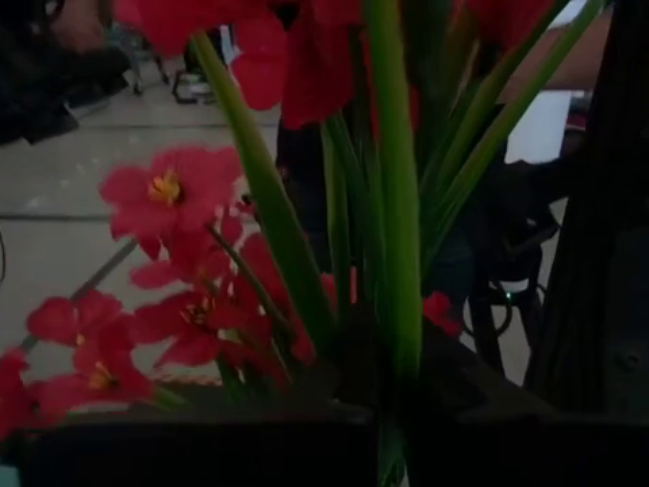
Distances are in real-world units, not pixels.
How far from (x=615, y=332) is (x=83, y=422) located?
0.175 meters

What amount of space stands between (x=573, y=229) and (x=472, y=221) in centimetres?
27.5

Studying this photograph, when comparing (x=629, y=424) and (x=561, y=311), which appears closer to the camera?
(x=629, y=424)

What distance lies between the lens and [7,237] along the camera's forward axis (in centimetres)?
261.6

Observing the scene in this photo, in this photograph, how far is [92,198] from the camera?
291.7 cm

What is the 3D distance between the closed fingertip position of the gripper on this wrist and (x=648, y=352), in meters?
0.115

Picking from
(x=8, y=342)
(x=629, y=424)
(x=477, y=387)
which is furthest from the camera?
(x=8, y=342)

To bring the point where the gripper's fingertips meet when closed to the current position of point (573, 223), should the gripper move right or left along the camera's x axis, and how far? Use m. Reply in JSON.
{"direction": "right", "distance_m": 0.077}

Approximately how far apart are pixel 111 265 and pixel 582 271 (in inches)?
95.58

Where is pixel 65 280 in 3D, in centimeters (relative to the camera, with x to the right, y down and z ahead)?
(-126.0, 18.3, 219.9)

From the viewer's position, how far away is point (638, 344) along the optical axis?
154 mm

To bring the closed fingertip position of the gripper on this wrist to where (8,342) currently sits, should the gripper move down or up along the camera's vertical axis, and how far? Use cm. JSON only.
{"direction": "down", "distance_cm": 39.0}

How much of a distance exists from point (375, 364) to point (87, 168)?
3.768 meters

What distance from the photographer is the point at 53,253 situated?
2428mm

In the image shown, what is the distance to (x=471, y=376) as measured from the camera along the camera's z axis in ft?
0.216

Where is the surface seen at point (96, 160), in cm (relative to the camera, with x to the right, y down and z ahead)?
(-174.8, -63.9, 346.7)

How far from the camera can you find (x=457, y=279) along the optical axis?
448 millimetres

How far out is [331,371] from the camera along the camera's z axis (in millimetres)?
69

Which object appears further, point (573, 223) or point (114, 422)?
point (573, 223)

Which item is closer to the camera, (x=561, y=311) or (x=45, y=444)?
(x=45, y=444)

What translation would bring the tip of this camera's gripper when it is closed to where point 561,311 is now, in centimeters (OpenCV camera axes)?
(8.0, 0.8, 6.3)

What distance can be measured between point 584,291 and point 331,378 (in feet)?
0.443

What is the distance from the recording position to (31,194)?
10.021 feet

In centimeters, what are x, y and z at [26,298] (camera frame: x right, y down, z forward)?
(-139.0, 25.7, 211.2)

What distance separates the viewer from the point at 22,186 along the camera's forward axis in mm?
3179

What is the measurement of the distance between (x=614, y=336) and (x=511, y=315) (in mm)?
320

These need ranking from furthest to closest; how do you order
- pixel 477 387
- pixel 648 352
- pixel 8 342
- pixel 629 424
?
1. pixel 8 342
2. pixel 648 352
3. pixel 477 387
4. pixel 629 424
